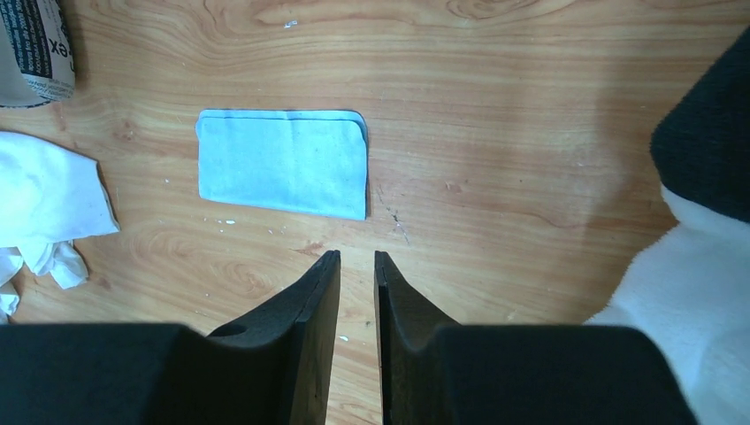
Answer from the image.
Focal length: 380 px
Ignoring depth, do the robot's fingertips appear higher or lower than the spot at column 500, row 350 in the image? Higher.
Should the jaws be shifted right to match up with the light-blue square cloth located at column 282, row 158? No.
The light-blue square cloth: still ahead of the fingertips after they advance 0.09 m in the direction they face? Yes.
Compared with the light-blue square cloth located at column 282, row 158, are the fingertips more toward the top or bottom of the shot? Bottom.
